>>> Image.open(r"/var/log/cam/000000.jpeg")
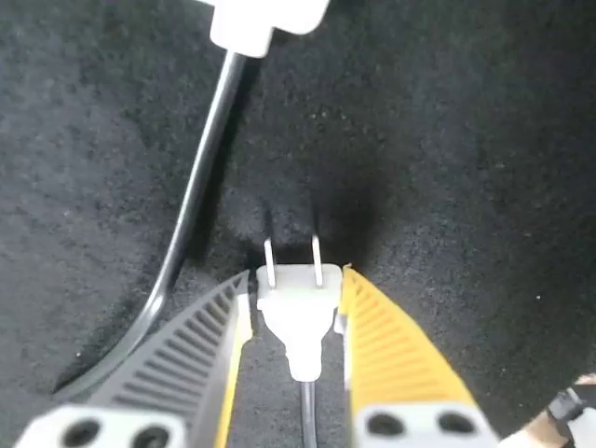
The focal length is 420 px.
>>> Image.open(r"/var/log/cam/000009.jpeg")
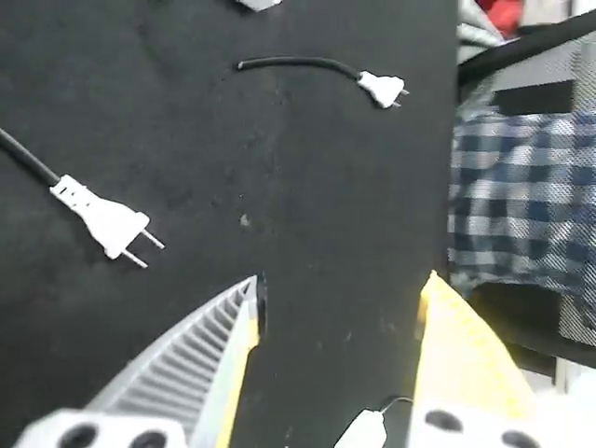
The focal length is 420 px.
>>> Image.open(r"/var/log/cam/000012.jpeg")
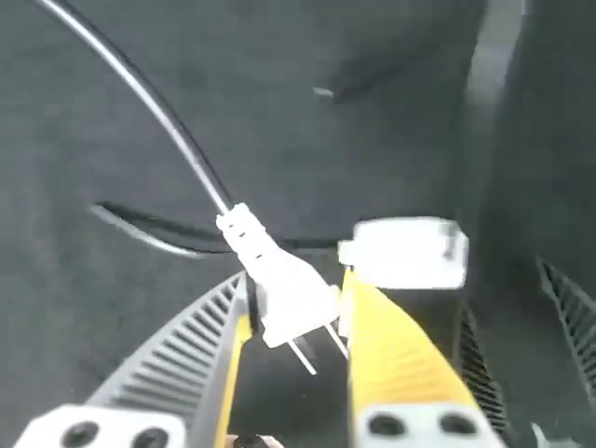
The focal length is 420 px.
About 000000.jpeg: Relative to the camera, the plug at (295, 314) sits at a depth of 11 centimeters.
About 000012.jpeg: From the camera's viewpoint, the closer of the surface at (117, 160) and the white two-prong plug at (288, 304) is the white two-prong plug at (288, 304).
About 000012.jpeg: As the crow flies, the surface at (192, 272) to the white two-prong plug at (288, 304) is 11 centimeters.
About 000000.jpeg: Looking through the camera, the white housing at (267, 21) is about 8 centimeters away.
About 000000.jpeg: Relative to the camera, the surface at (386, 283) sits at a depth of 13 centimeters.
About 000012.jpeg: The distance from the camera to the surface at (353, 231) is 21 centimeters.
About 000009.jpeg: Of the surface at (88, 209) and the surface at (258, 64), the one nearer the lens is the surface at (88, 209).
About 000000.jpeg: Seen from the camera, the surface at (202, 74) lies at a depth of 10 centimeters.
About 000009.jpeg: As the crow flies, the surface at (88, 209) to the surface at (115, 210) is 1 centimeter.
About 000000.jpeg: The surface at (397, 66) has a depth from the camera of 10 centimeters.
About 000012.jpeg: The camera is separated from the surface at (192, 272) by 22 centimeters.
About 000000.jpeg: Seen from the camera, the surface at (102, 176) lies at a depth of 11 centimeters.
